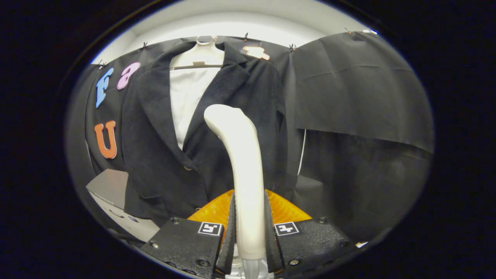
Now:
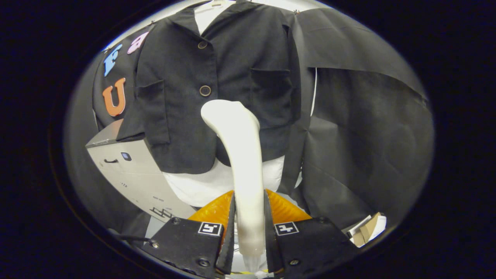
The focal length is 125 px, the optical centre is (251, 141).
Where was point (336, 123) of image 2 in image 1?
[322, 181]
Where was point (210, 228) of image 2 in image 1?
on the gripper
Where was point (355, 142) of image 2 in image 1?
[339, 198]
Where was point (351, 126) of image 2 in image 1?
[336, 184]
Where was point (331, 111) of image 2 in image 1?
[317, 170]
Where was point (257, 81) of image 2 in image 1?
hidden
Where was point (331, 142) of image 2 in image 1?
[316, 198]
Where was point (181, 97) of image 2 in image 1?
[179, 211]
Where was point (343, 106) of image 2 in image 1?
[329, 167]
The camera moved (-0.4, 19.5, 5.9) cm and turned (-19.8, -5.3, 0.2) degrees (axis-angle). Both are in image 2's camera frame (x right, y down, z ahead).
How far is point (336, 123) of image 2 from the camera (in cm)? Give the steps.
Same point in image 1: (322, 181)
Lens distortion: too large to triangulate
Depth ≈ 64.8 cm
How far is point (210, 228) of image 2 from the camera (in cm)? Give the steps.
Same point in image 1: it moves with the camera, so can't triangulate
Depth ≈ 5.9 cm
